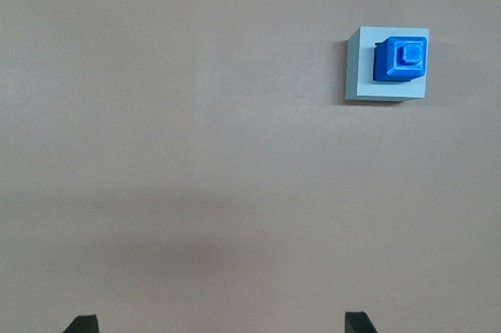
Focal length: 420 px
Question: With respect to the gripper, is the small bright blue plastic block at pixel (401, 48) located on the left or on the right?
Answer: Going by the photo, right.

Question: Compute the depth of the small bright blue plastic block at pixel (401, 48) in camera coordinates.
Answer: Close to 50.0 cm.

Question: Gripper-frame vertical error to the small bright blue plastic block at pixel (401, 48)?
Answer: I'd say 15.3 cm up.

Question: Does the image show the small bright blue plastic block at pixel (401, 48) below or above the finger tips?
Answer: The small bright blue plastic block at pixel (401, 48) appears above the finger tips in the image.

